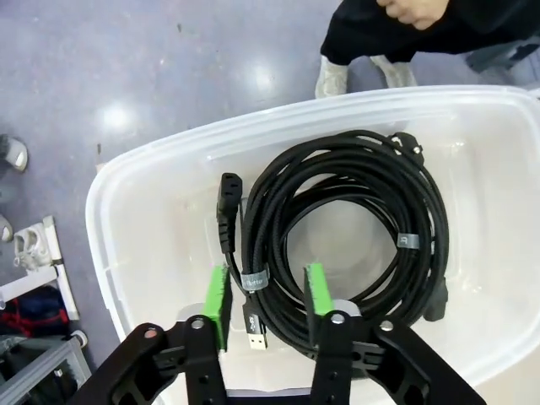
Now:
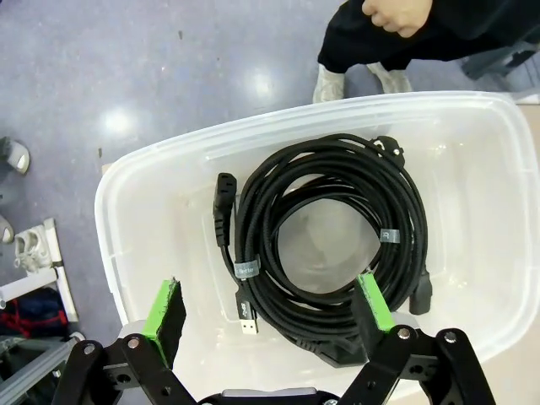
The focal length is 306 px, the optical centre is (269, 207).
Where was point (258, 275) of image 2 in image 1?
[267, 286]
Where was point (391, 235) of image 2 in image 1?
[410, 240]
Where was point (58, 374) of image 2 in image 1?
[60, 373]
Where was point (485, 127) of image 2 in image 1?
[506, 124]
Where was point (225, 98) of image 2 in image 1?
[225, 91]
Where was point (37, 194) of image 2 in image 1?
[36, 192]
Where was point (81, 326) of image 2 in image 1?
[82, 325]
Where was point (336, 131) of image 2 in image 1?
[350, 127]
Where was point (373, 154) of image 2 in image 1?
[391, 152]
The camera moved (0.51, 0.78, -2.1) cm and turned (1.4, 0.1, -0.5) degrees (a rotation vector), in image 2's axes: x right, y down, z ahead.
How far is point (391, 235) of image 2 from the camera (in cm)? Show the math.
In image 1: (410, 240)
Lens distortion: too large to triangulate
Estimated depth ≈ 23.3 cm
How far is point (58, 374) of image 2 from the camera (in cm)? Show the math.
In image 1: (60, 373)
Lens distortion: too large to triangulate
Estimated depth ≈ 101.0 cm
